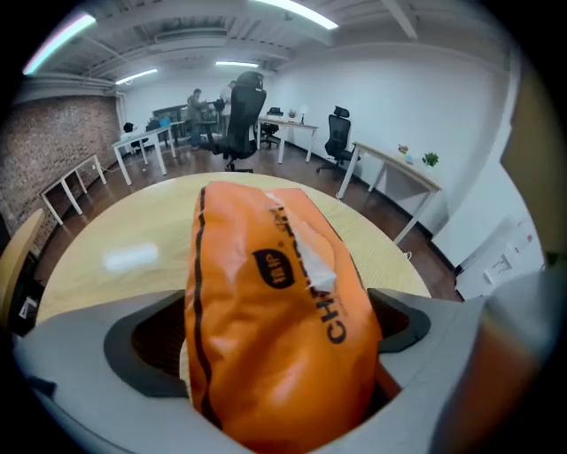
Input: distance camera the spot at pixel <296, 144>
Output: about 362.4cm
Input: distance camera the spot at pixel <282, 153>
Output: about 230.0cm
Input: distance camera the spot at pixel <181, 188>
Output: about 21.1cm
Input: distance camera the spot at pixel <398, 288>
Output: about 11.9cm
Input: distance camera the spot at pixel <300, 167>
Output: about 243.9cm
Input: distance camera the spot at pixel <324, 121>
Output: about 245.6cm
